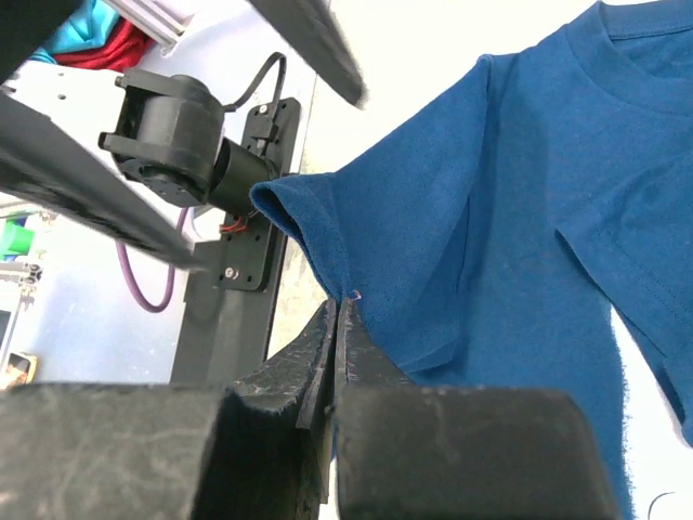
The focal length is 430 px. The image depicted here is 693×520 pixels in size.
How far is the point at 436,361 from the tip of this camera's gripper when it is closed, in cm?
13.7

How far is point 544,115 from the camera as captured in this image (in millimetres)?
293

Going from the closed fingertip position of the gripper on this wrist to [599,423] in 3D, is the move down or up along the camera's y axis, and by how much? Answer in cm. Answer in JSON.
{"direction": "down", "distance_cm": 7.3}

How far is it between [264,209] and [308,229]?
1.6 cm

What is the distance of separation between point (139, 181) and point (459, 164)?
239 mm

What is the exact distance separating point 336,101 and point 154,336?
0.32m

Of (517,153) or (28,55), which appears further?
(517,153)

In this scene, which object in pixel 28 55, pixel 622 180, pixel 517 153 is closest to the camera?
pixel 28 55

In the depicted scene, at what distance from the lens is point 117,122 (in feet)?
0.97

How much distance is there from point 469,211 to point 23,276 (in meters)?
0.76

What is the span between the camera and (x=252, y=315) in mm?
396

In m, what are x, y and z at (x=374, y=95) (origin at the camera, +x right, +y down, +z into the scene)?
(0.018, -0.148, 0.388)

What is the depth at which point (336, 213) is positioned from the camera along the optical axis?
0.18m

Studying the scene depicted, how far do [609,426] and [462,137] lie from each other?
7.57 inches

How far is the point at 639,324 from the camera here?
0.758ft

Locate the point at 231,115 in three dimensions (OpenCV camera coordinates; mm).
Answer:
(-148, -170, 507)

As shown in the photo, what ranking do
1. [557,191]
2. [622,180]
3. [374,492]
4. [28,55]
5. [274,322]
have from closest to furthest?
[374,492]
[28,55]
[622,180]
[557,191]
[274,322]

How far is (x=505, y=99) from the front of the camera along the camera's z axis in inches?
12.28

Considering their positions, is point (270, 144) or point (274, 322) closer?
point (274, 322)

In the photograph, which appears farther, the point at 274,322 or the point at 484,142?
the point at 274,322

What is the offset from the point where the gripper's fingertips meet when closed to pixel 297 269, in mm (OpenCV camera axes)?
(-47, -8, 236)

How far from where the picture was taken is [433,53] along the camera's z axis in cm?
36.4

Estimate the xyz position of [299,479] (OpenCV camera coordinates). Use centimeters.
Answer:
(-0.8, 3.2, 6.2)

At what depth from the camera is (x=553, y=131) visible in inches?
11.29

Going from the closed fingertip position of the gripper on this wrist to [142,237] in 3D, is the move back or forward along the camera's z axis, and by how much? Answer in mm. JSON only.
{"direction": "back", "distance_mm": 42}

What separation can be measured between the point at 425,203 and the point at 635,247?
122mm

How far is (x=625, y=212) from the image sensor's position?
9.66 inches
